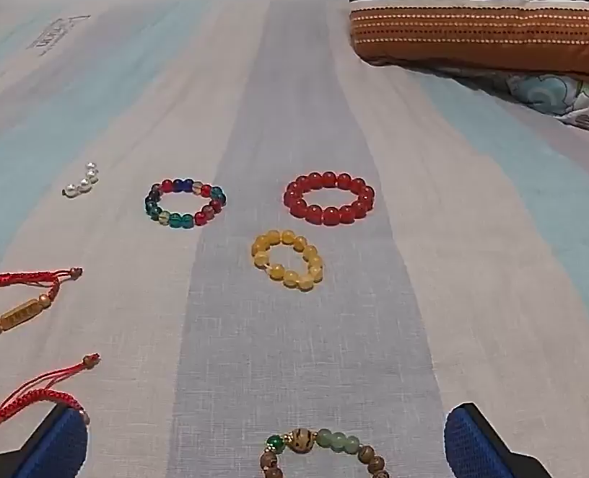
The surface at (513, 182) vs the striped pillow at (504, 12): is the first one farther from the camera?
Answer:
Nope
The surface at (429, 267) vs the surface at (229, 373): is the first one farther from the camera?
Answer:
Yep
The surface at (465, 192) vs the surface at (447, 114): is the first one farther from the camera?
Answer:
Nope
